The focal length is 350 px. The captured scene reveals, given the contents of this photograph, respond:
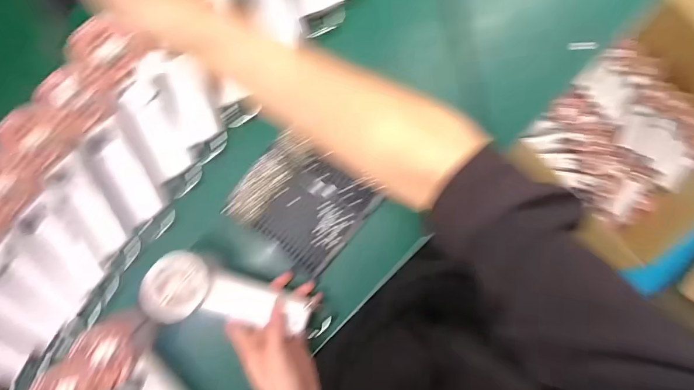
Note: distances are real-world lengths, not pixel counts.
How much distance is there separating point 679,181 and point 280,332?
114.5 centimetres

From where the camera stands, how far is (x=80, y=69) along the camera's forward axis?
37.4 centimetres

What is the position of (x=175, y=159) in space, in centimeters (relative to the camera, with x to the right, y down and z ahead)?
(-20.3, -4.2, 42.1)

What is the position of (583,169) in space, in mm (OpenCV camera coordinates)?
(619, -68, 926)

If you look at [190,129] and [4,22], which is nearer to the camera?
[190,129]

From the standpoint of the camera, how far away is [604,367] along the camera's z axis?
0.170m

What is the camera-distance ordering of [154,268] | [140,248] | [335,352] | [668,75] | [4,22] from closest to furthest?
[154,268] → [140,248] → [335,352] → [4,22] → [668,75]

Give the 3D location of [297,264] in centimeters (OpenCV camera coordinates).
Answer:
(-5.7, 8.1, 41.3)

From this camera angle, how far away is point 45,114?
1.229 feet

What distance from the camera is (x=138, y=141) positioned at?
0.404 meters

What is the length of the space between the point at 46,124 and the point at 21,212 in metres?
0.100

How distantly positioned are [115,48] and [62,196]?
0.176 metres

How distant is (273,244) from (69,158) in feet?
0.804

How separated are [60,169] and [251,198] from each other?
211 millimetres

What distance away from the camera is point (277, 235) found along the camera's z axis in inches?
16.34

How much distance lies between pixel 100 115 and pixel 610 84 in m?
1.159

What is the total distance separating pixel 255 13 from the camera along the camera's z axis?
0.403 metres

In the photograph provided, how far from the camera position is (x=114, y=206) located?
0.414 meters

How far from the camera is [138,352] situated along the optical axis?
39.4 cm

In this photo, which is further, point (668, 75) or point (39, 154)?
point (668, 75)

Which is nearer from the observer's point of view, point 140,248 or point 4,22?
point 140,248

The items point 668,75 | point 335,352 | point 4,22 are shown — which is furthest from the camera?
point 668,75

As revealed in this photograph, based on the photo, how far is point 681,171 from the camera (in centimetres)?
95.9
